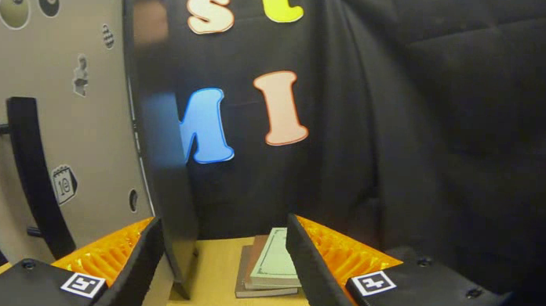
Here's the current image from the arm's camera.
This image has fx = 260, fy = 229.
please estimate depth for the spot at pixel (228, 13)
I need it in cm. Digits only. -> 84.8
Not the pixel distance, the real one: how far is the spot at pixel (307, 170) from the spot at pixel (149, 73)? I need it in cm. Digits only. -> 70.3
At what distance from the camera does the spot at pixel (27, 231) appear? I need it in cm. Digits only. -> 14.0
